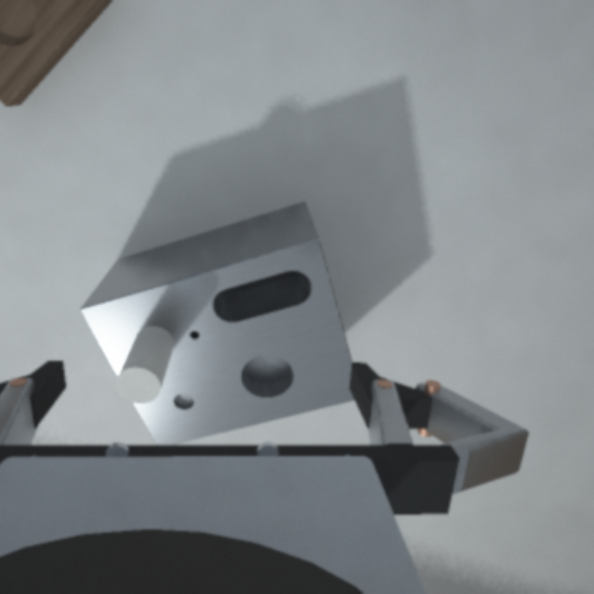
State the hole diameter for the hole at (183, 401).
About 1.2 cm
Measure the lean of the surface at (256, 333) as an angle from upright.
About 90°
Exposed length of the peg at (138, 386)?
About 3.8 cm
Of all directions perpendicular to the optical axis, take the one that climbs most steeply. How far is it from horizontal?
About 27°
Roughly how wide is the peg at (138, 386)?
About 2.1 cm
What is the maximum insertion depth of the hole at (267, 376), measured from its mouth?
About 1.4 cm
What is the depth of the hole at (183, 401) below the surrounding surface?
About 0.4 cm
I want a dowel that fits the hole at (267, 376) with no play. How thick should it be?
About 3.0 cm
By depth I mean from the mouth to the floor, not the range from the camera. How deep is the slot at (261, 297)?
About 3.7 cm
